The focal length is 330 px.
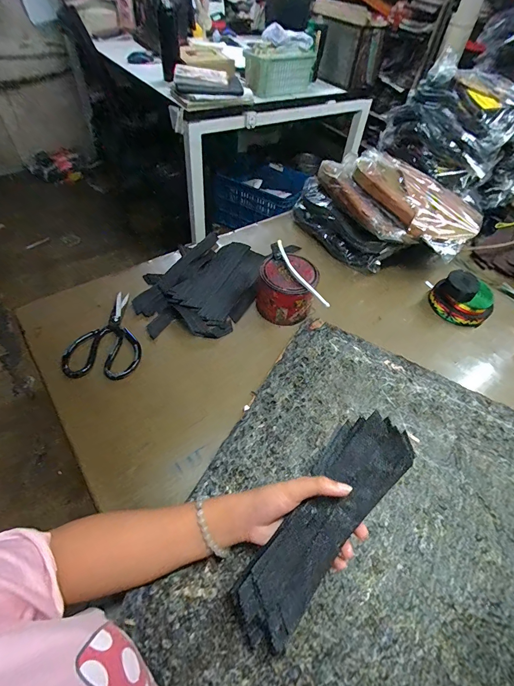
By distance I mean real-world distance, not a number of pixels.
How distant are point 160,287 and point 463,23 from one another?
8.359 feet

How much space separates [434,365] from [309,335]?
239 mm

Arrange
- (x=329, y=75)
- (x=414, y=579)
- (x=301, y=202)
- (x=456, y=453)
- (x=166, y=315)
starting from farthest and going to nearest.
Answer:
(x=329, y=75) > (x=301, y=202) > (x=166, y=315) > (x=456, y=453) > (x=414, y=579)

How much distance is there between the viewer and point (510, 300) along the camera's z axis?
0.72 metres

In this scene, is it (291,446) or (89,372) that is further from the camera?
(89,372)

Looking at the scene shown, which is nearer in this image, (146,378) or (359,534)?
(359,534)

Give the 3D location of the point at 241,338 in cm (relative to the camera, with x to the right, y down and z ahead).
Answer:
(-2.8, -0.8, 59.2)

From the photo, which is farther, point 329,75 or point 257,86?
point 329,75

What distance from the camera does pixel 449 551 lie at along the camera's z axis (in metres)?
0.40

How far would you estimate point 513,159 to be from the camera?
86.3cm

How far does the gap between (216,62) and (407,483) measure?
5.169 feet

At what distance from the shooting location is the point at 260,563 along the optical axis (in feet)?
1.07

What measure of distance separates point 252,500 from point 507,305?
699 mm

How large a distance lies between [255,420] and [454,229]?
55.9 centimetres

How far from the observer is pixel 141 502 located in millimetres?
418

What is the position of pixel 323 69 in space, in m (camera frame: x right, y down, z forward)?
(0.316, -1.298, 1.556)

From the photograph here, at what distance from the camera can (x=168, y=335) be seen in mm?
592

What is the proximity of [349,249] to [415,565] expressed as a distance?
1.886 feet

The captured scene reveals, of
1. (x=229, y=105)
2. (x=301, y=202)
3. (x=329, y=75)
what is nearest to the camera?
(x=301, y=202)

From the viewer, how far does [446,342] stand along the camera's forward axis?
2.100 ft

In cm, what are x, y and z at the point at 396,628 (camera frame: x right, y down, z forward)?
(15.1, 30.7, 35.3)

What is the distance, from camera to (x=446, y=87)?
0.76 m

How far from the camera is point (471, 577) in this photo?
1.275 feet
